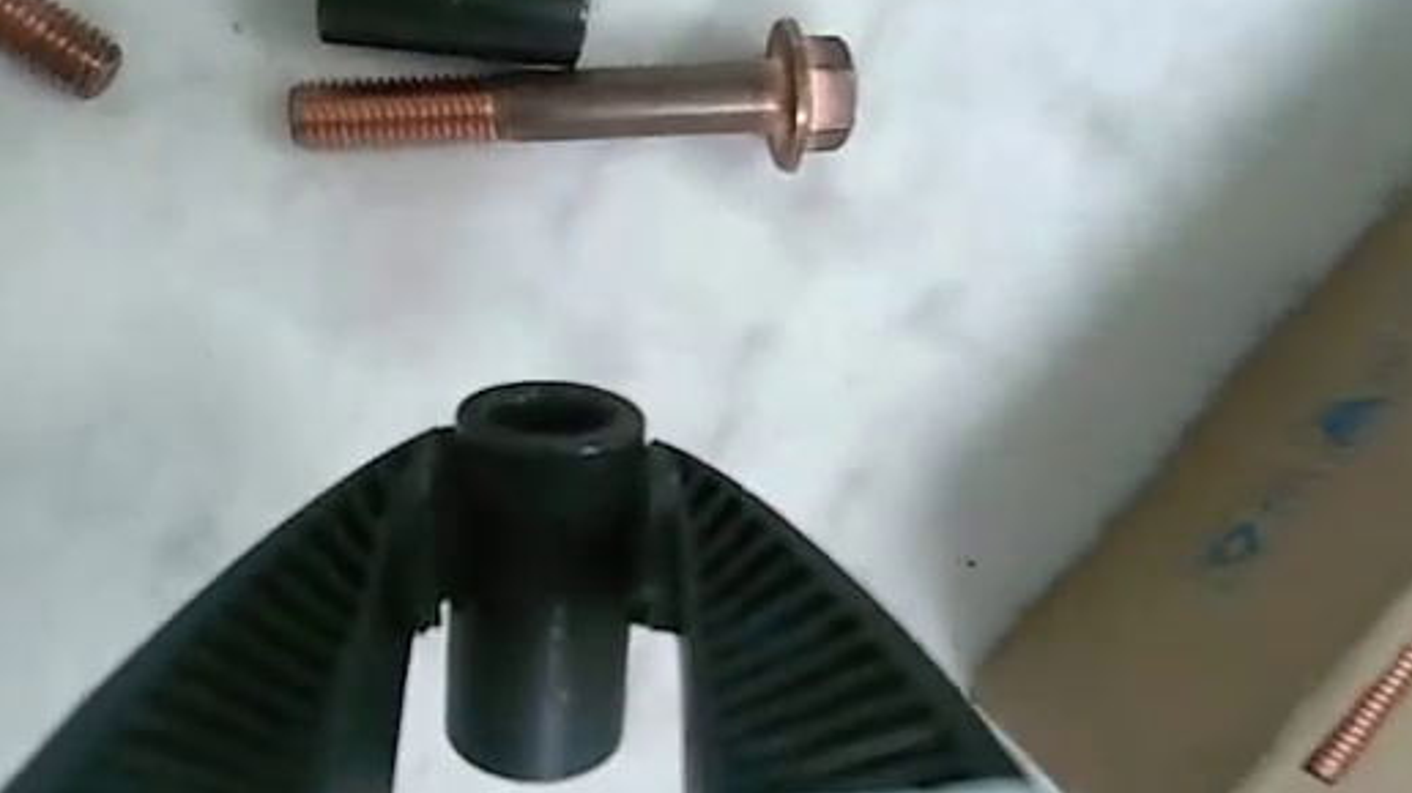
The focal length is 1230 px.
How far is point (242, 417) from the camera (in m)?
0.166
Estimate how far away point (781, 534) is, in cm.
11.1
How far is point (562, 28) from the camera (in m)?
0.150
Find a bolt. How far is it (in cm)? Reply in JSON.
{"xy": [595, 102], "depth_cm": 15.5}
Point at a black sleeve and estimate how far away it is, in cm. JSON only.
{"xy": [545, 581], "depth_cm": 11.9}
